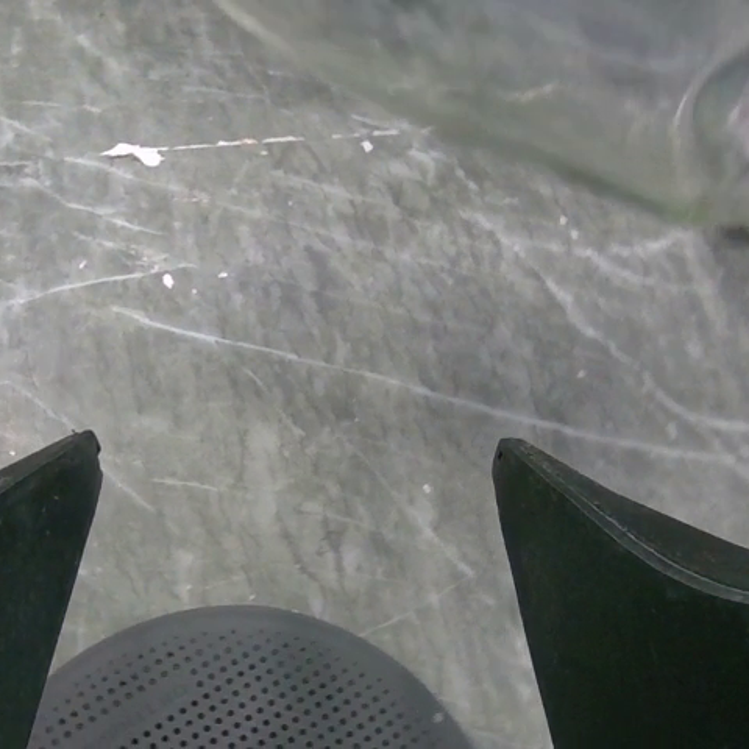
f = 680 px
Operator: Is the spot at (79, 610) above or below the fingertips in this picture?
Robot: below
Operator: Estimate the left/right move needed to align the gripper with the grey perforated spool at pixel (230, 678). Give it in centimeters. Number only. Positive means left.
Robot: +2.5
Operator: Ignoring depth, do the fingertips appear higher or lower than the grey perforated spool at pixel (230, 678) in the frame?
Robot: higher
